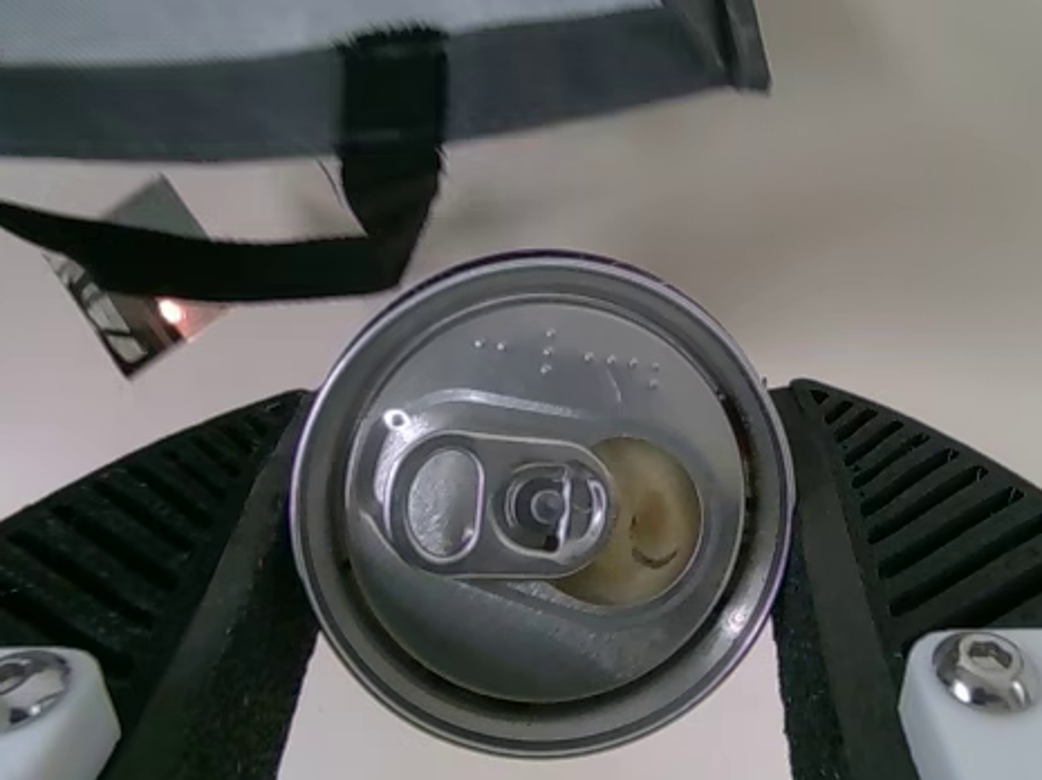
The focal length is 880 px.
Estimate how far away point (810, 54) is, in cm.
37.9
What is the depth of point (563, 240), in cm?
36.5
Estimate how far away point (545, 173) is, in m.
0.371
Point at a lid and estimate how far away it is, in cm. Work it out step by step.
Location: (541, 494)
Opposite edges: (292, 504), (789, 504)
Apparent size = 789 − 292 = 497 px
Physical size ≈ 5.5 cm
Distance = focal length × physical size / apparent size = 880 × 5.5 / 497 = 9.7 cm
